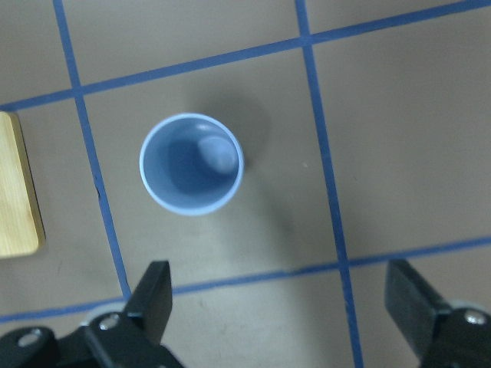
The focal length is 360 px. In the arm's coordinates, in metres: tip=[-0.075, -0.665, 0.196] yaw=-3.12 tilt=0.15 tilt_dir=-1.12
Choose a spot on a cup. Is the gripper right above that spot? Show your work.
Cup: at (192, 156)
Spot straight below the gripper: (280, 204)
Error right in the picture ≈ -0.092 m
Error up in the picture ≈ 0.051 m
Picture right, in the arm's axes = (cos(yaw), sin(yaw)) = (cos(-3.12), sin(-3.12)) = (-1.000, -0.022)
Picture up, in the arm's axes = (-sin(yaw), cos(yaw)) = (0.022, -1.000)
Move = error right * picture right + error up * picture up = -0.092 * (-1.000, -0.022) + 0.051 * (0.022, -1.000) = (0.093, -0.049) m
New position = tip + move = (-0.075, -0.665) + (0.093, -0.049) = (0.018, -0.714) m
Length of the move = sqrt(0.093^2 + (-0.049)^2) = 0.105 m
Lined up (within 0.02 m)? 0.105 >= 0.02, so no
